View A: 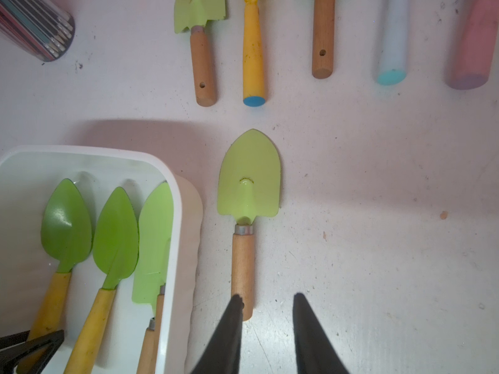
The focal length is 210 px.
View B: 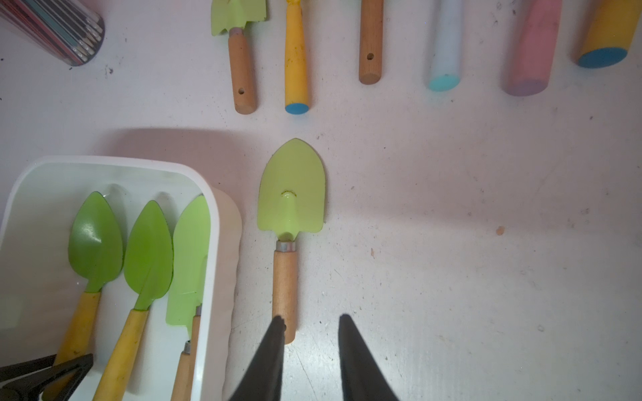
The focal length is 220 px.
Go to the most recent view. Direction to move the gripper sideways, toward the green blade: left.
